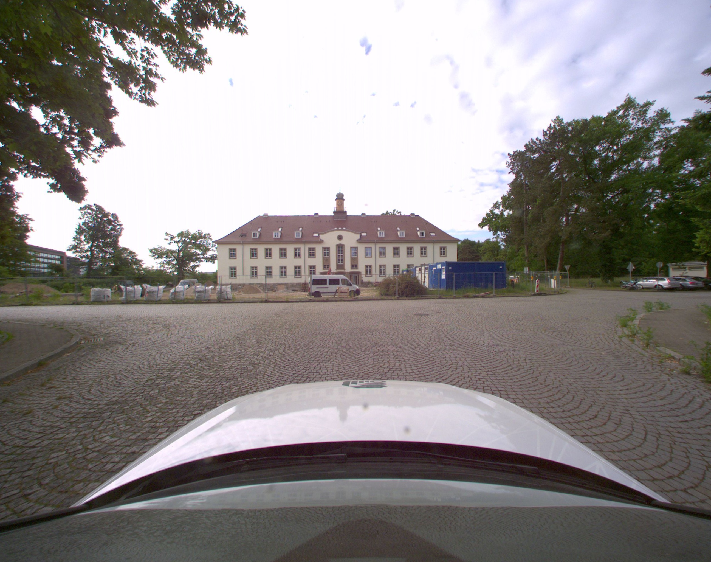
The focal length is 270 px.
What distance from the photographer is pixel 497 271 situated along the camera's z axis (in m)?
25.6

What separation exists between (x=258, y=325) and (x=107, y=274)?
96619mm

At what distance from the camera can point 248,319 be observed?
419 inches

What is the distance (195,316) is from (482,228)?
76.2m

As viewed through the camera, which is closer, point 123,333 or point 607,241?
point 123,333

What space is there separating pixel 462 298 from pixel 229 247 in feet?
161

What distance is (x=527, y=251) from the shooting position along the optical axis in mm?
45469

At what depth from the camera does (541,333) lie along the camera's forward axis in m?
7.35

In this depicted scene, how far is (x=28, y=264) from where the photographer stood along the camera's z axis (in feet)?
203

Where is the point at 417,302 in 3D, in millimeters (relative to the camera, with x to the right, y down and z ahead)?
(3651, 1432, 16944)

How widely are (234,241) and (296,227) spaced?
13.0 metres

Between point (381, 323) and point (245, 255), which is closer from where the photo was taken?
point (381, 323)

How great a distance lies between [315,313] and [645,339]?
10608 millimetres

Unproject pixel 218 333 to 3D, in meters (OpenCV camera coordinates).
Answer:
(-4.27, 1.60, 8.01)

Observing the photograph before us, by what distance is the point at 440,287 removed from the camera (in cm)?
2646

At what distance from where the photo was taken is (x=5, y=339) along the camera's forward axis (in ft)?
23.6

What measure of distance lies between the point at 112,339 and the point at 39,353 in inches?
74.3

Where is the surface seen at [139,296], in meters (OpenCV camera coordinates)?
(-18.10, 1.34, 21.74)

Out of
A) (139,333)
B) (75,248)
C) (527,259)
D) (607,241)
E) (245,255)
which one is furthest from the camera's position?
(75,248)

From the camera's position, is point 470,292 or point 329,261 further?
point 329,261

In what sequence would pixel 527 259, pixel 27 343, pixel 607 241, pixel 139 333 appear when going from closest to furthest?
1. pixel 27 343
2. pixel 139 333
3. pixel 607 241
4. pixel 527 259

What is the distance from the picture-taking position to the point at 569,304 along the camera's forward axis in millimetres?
14843

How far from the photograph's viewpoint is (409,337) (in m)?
6.92
